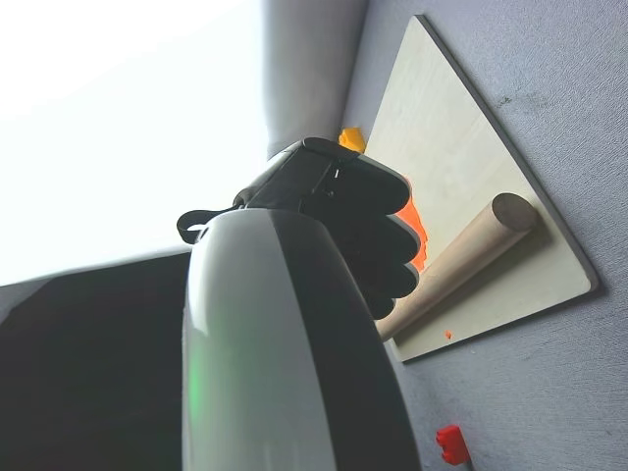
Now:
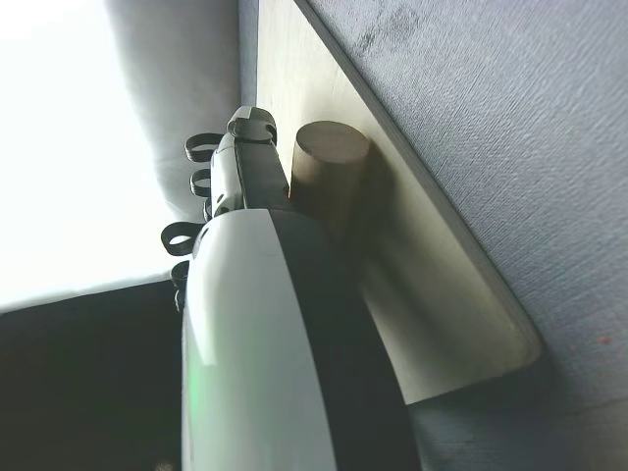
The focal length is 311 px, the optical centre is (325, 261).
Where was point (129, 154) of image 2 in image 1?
[251, 139]
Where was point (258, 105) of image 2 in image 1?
[380, 110]
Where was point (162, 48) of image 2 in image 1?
[297, 58]
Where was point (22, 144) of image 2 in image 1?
[176, 131]
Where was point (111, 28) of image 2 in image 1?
[264, 44]
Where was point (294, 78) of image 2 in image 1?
[432, 105]
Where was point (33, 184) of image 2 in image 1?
[176, 162]
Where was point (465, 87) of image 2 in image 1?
[572, 148]
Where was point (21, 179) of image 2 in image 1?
[168, 158]
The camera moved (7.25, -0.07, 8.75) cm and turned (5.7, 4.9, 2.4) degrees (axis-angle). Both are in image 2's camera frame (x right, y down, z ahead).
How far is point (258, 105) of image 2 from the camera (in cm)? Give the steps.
Same point in image 1: (380, 110)
Lens distortion: small
With the camera's turn undone = (380, 110) rotated by (-5.7, -4.9, -2.4) degrees = (346, 146)
Disparity in x = 346 - 258 = 88 px
Pixels from centre = 346 - 325 = 21 px
Depth = (focal length · move right - pixels from centre · move ahead) / disparity = (311 · 7.25 - 21 · 8.75) / 88 = (2254.75 - 183.75) / 88 = 2071 / 88 = 23.5 cm
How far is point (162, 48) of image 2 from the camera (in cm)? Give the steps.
Same point in image 1: (297, 58)
Lens distortion: too large to triangulate
Depth ≈ 25.7 cm
